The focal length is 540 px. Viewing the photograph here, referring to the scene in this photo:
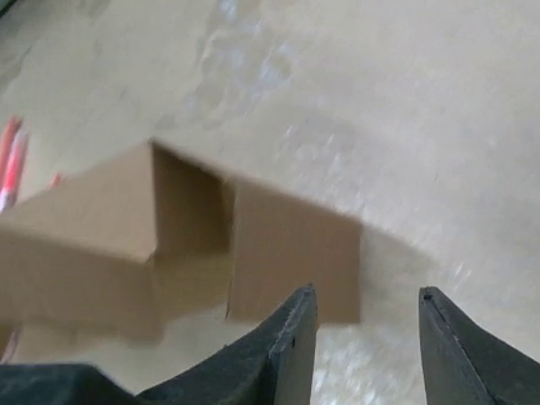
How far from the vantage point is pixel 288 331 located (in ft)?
0.358

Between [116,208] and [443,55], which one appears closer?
[116,208]

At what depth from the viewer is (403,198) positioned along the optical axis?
0.837ft

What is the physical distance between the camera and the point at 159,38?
420 mm

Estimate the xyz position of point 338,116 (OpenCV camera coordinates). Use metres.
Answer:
(0.037, -0.047, 0.293)

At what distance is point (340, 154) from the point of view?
0.285 m

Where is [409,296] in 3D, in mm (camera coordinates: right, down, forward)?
(63, 43, 241)

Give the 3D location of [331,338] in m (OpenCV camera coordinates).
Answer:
(0.030, 0.065, 0.262)

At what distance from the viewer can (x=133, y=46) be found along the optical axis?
43.8cm

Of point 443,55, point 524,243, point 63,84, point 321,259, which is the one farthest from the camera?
point 63,84

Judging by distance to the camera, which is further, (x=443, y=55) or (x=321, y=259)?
(x=443, y=55)

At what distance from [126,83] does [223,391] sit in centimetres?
38.5

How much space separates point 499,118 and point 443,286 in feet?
0.266

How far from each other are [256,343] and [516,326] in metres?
0.148

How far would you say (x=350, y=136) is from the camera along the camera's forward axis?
284mm

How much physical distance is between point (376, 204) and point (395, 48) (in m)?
0.086

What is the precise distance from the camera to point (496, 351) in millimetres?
88

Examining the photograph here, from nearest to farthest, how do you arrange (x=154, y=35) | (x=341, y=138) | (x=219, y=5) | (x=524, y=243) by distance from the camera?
(x=524, y=243), (x=341, y=138), (x=219, y=5), (x=154, y=35)

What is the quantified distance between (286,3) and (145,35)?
137 millimetres

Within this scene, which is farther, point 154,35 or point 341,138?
point 154,35

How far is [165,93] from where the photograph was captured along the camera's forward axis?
39.6 cm

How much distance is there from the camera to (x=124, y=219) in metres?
0.234

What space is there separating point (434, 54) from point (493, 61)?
3.2 centimetres
